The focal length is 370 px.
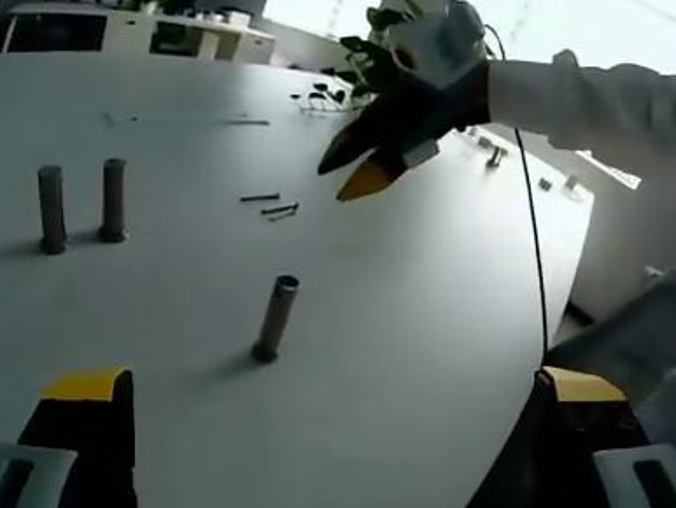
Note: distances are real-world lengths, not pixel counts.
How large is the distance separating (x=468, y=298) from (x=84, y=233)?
14.61 inches

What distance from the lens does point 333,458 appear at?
0.621ft

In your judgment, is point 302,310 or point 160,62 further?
point 160,62

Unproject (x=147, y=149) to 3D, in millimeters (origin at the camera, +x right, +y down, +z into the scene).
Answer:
(-236, -125, 403)

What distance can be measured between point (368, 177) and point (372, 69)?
25.08 inches

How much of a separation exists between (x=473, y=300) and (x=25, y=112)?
0.644m

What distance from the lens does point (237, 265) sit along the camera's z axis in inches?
11.74

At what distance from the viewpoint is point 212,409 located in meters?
0.189

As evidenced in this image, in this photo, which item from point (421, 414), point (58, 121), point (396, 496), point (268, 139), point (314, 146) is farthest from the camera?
point (314, 146)

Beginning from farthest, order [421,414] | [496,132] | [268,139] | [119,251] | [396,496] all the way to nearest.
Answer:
[496,132], [268,139], [119,251], [421,414], [396,496]

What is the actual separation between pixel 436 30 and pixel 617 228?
7.609ft

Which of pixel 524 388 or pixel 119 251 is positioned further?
pixel 524 388

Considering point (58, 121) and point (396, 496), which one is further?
point (58, 121)

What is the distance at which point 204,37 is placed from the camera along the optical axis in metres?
3.097

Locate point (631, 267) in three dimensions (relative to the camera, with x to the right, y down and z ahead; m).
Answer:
(1.855, 0.143, 1.812)

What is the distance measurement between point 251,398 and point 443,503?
13.3 cm

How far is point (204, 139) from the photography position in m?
0.484

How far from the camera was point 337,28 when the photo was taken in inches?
121.68

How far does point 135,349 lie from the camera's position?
197 mm

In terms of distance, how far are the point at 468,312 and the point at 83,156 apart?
0.452m

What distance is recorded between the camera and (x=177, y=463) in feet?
0.505

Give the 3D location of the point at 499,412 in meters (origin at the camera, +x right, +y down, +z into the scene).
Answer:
(0.127, 0.127, 0.254)

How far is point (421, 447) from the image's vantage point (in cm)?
21.1
